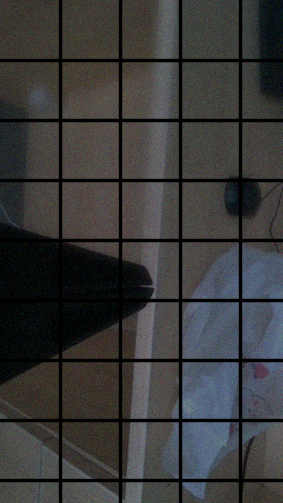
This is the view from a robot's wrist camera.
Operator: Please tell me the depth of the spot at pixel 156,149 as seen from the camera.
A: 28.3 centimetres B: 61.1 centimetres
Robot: A
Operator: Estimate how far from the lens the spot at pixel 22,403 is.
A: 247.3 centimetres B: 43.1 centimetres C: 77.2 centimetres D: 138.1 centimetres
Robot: B
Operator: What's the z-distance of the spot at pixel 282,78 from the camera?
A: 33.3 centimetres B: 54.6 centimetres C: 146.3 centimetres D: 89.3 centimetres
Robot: B
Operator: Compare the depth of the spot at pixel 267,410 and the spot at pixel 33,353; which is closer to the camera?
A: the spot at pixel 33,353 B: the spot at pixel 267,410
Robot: A
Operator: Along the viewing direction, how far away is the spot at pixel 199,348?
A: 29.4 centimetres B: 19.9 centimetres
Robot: A
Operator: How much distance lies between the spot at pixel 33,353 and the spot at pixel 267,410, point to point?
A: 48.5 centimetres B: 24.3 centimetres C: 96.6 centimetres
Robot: A
